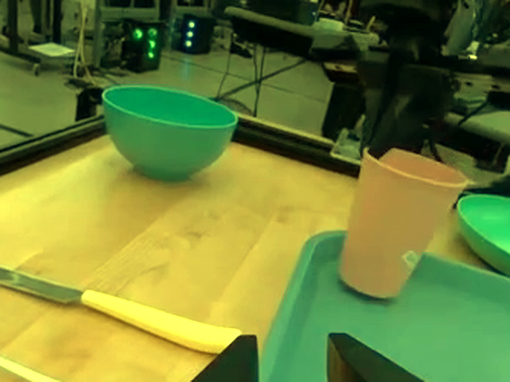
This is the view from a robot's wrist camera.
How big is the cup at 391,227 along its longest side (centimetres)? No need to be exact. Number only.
12
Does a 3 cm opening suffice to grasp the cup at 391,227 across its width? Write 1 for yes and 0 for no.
0
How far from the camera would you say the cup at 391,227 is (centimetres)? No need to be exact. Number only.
38
